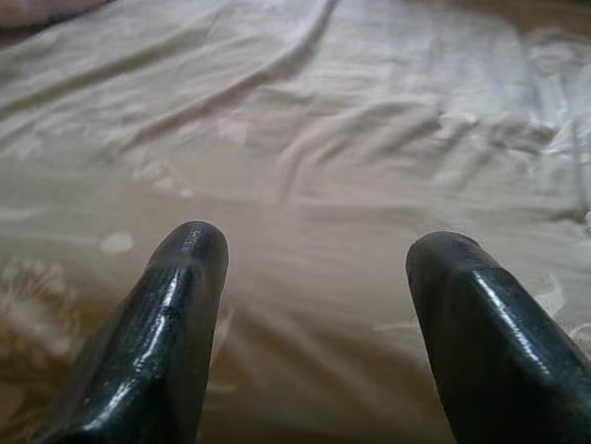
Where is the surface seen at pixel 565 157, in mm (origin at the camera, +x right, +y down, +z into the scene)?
(270, -65, 415)

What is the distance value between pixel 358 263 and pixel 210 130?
0.189m

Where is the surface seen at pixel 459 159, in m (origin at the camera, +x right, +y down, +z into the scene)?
(0.156, -0.060, 0.396)

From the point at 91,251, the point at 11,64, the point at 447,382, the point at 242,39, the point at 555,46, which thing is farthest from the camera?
the point at 555,46

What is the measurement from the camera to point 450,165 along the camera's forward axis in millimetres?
390

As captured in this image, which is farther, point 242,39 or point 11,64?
point 242,39

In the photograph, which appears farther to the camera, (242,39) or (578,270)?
(242,39)

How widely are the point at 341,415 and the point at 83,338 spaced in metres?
0.182

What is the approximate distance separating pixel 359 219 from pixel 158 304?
283mm

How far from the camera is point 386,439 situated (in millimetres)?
281

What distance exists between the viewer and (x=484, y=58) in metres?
0.535

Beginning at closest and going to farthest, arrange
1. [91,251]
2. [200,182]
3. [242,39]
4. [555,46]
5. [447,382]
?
[447,382]
[91,251]
[200,182]
[242,39]
[555,46]

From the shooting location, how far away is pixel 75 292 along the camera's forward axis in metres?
0.279

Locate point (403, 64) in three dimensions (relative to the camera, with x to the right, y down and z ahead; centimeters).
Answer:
(12.9, -19.0, 50.0)

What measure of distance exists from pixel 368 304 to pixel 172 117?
0.253 meters

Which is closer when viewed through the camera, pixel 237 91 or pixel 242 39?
pixel 237 91

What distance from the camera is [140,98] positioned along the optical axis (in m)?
0.405

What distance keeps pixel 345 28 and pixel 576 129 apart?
0.300 meters

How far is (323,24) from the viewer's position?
54.2 centimetres

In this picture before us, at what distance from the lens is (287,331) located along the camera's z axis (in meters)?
0.278

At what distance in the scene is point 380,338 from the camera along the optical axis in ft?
0.918

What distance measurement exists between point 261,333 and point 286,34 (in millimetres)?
390

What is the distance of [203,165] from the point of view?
0.357 metres
